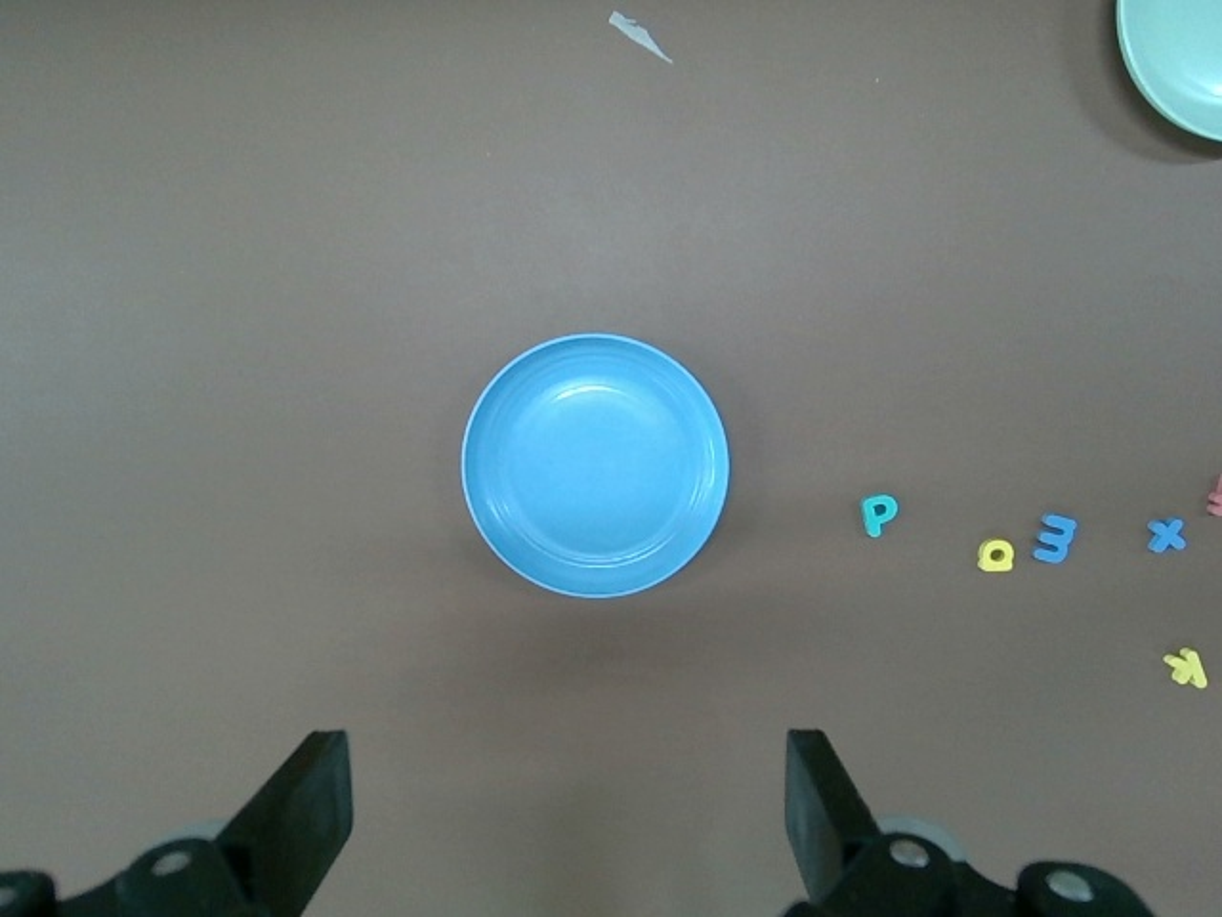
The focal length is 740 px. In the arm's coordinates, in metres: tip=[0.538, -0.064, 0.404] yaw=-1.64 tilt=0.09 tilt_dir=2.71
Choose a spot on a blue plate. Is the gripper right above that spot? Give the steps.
Blue plate: pixel (596, 453)
Going straight down, the gripper lands at: (620, 457)
Gap right in the picture ≈ -0.018 m
Gap up in the picture ≈ 0.004 m
Picture right, in the arm's axes = (cos(yaw), sin(yaw)) = (cos(-1.64), sin(-1.64)) = (-0.069, -0.998)
Picture up, in the arm's axes = (-sin(yaw), cos(yaw)) = (0.998, -0.069)
Move = gap right × picture right + gap up × picture up = -0.018 × (-0.069, -0.998) + 0.004 × (0.998, -0.069) = (0.005, 0.018) m
New position = tip + move = (0.538, -0.064) + (0.005, 0.018) = (0.543, -0.046) m
Distance to move = √(0.005² + 0.018²) = 0.019 m
Lined up (within 0.02 m)? 0.019 < 0.02, so yes
